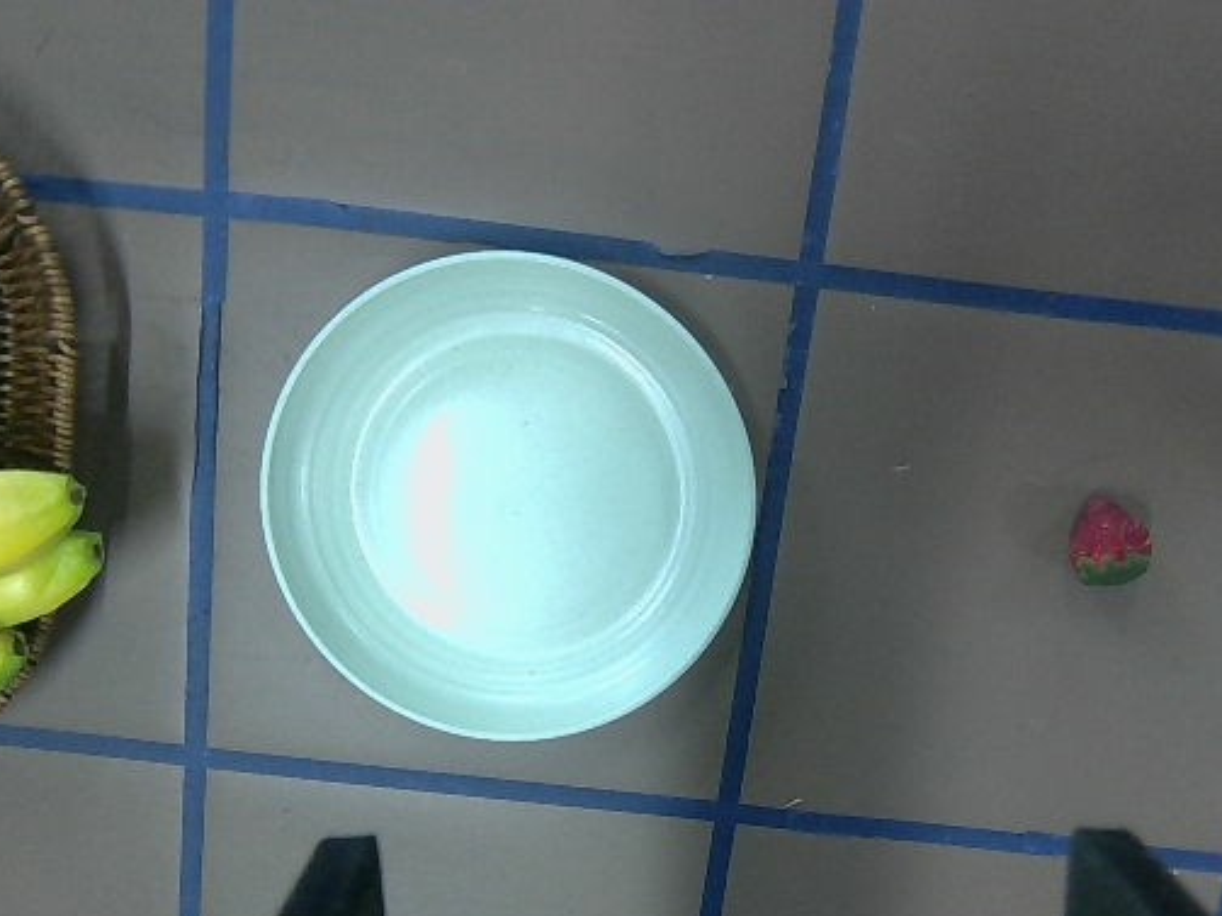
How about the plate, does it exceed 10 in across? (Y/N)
N
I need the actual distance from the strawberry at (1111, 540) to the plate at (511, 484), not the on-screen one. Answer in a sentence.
The distance of the strawberry at (1111, 540) from the plate at (511, 484) is about 9.6 in.
